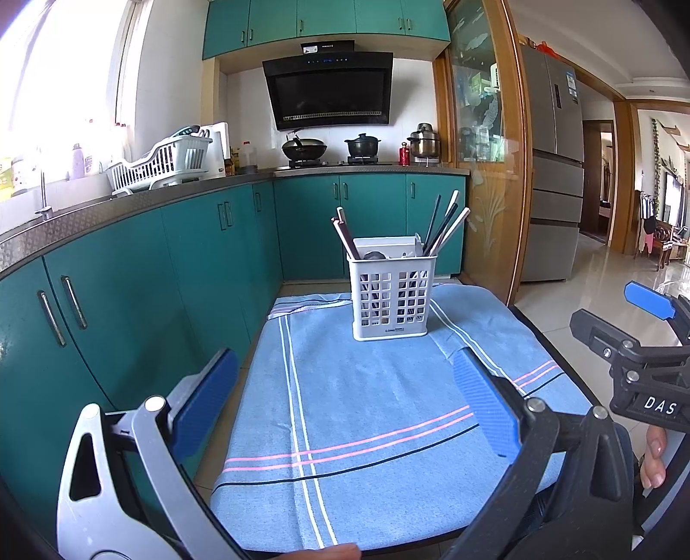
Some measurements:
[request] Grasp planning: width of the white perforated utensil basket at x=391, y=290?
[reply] It's about 5.3 in across.
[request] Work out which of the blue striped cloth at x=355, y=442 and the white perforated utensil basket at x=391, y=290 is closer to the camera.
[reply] The blue striped cloth, I think.
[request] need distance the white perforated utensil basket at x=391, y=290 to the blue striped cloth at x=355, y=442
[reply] About 9.6 in apart.
